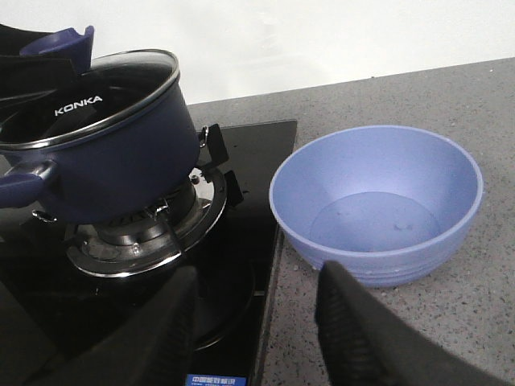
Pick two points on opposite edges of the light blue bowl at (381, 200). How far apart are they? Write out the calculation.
Real size ~ 14.5 cm
Opposite edges: (279, 167), (466, 232)
Size in pixels = sqrt((466 - 279)**2 + (232 - 167)**2) = 198 px
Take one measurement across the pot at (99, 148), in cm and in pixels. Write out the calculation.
Real size ~ 11.7 cm
Opposite edges: (74, 80), (111, 218)
Size in pixels = sqrt((111 - 74)**2 + (218 - 80)**2) = 143 px
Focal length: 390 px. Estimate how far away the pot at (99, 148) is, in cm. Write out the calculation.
Distance = focal length * real size / size in pixels = 390 * 11.7 / 143 = 31.9 cm
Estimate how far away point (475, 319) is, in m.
0.26
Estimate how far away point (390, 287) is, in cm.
29.8
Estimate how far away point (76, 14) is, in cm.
57.9
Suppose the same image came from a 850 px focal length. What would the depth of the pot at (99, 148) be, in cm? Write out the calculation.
Distance = focal length * real size / size in pixels = 850 * 11.7 / 143 = 69.5 cm
